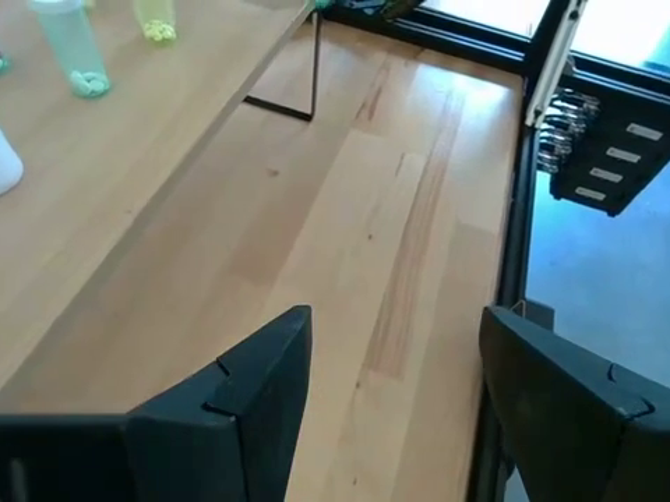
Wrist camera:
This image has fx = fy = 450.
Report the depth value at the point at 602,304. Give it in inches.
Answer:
54.4 in
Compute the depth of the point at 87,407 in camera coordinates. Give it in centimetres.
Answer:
32.3 cm
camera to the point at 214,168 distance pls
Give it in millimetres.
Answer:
463 mm
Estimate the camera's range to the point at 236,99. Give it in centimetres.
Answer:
31.3 cm
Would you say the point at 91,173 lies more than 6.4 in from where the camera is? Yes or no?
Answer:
yes
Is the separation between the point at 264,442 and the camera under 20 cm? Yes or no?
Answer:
yes
